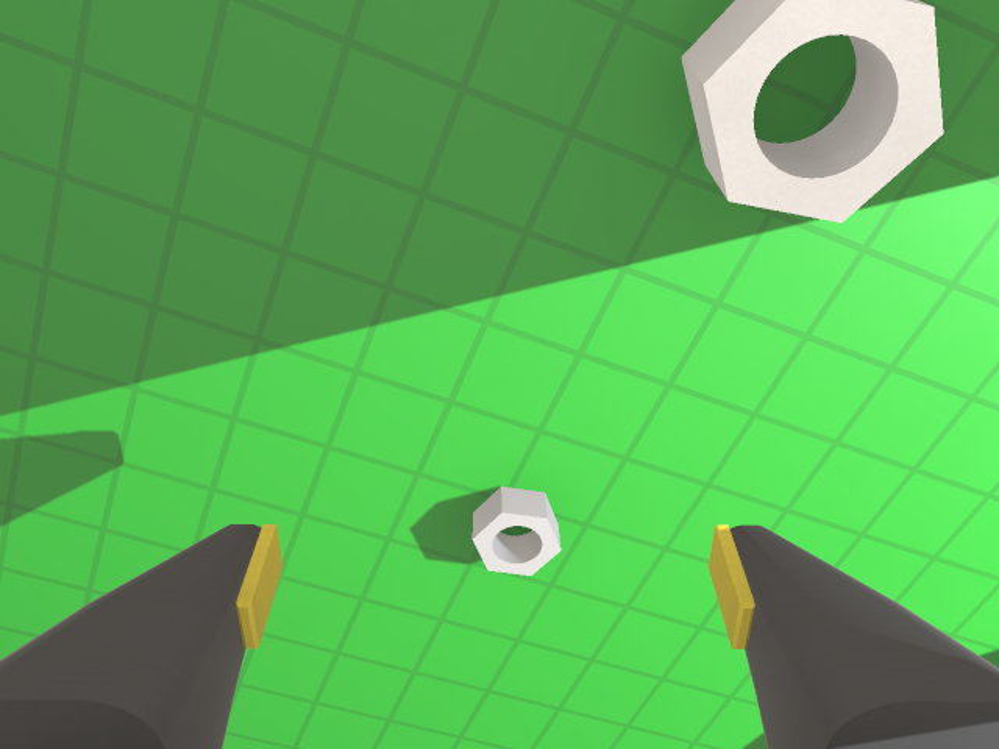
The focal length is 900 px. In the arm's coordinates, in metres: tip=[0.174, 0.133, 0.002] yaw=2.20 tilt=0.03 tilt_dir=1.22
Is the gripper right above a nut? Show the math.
Nut: pixel (515, 546)
Where the gripper would land: (491, 318)
Offset right in the picture ≈ 0.006 m
Offset up in the picture ≈ -0.064 m
Picture right, in the arm's axes = (cos(yaw), sin(yaw)) = (cos(2.20), sin(2.20)) = (-0.589, 0.808)
Picture up, in the arm's axes = (-sin(yaw), cos(yaw)) = (-0.808, -0.589)
Move = offset right × picture right + offset up × picture up = 0.006 × (-0.589, 0.808) + (-0.064) × (-0.808, -0.589) = (0.048, 0.043) m
New position = tip + move = (0.174, 0.133) + (0.048, 0.043) = (0.222, 0.176) m
Distance to move = √(0.048² + 0.043²) = 0.064 m
Lined up (within 0.02 m)? 0.064 ≥ 0.02, so no
